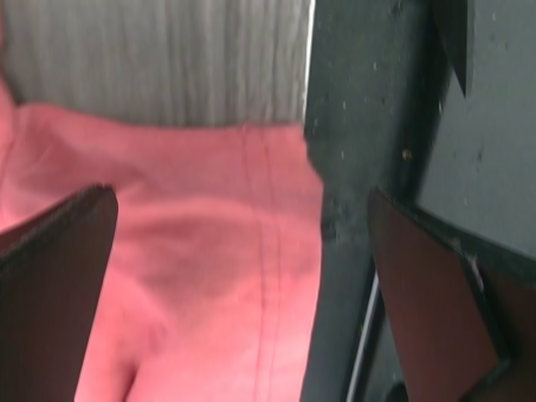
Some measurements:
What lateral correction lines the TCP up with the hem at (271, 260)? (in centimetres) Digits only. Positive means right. 1.1
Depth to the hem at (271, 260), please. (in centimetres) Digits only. 17.1
